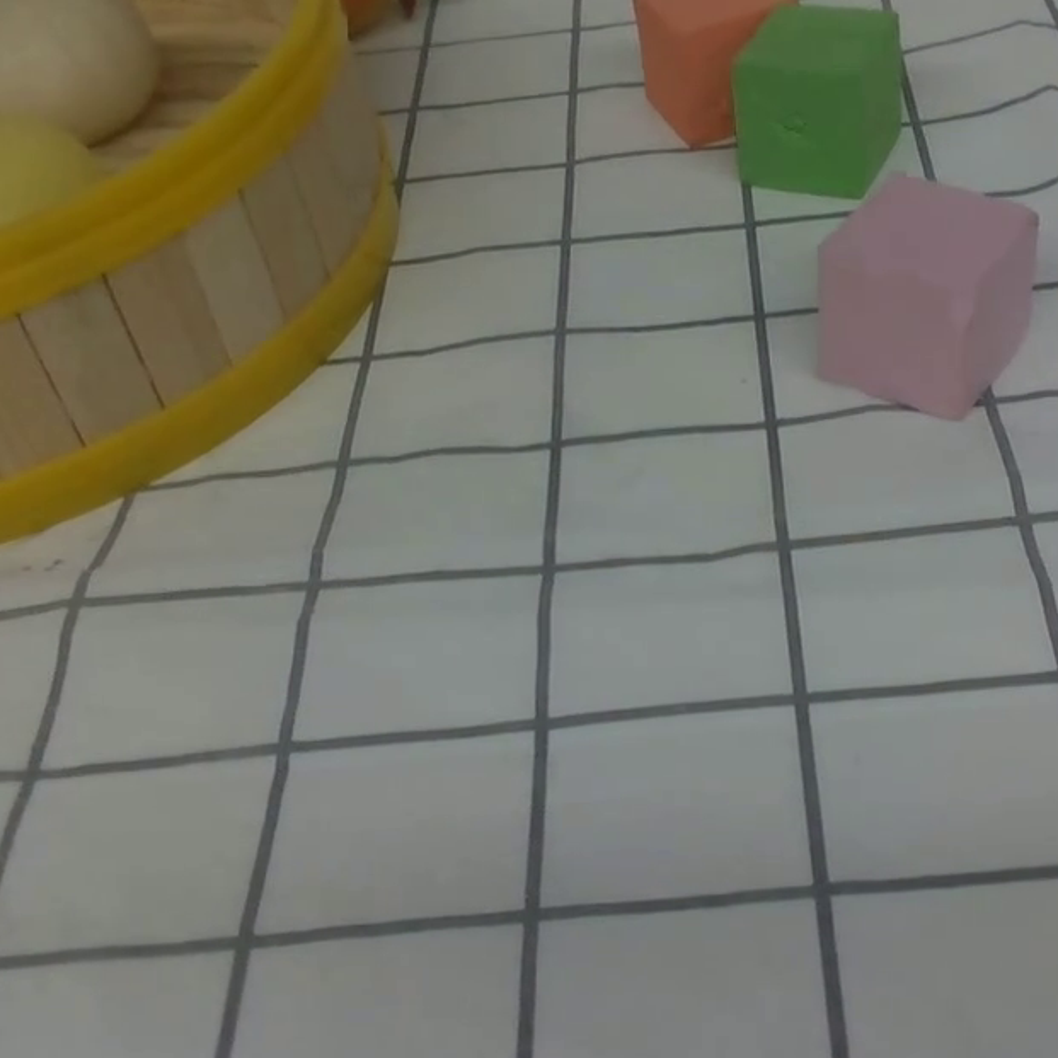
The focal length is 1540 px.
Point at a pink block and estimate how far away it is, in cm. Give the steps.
Location: (931, 249)
Edges: (895, 403), (948, 188)
Size in pixels = sqrt((948 - 895)**2 + (403 - 188)**2) = 221 px
Real size ~ 4.7 cm
Distance = focal length * real size / size in pixels = 1540 * 4.7 / 221 = 32.8 cm
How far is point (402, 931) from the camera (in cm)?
25.9
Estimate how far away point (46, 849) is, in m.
0.281
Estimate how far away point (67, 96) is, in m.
0.392
